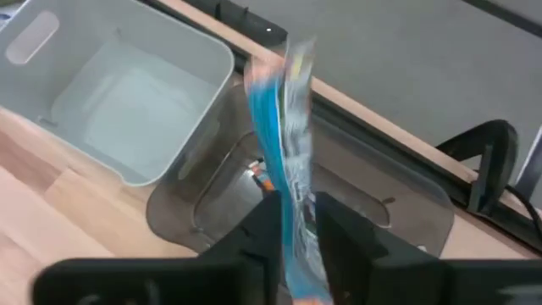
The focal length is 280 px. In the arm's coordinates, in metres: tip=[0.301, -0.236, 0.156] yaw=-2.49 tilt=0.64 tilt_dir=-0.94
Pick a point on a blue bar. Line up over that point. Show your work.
Blue bar: at (284, 127)
Spot straight below the gripper: (297, 203)
Error right in the picture ≈ -0.005 m
Error up in the picture ≈ 0.029 m
Picture right, in the arm's axes = (cos(yaw), sin(yaw)) = (cos(-2.49), sin(-2.49)) = (-0.795, -0.606)
Picture up, in the arm's axes = (-sin(yaw), cos(yaw)) = (0.606, -0.795)
Move = error right × picture right + error up × picture up = -0.005 × (-0.795, -0.606) + 0.029 × (0.606, -0.795) = (0.022, -0.020) m
Target = tip + move = (0.301, -0.236) + (0.022, -0.020) = (0.323, -0.256) m
Distance to move = √(0.022² + (-0.020)²) = 0.030 m
Lined up to begin with (within 0.02 m)? 0.030 ≥ 0.02, so no
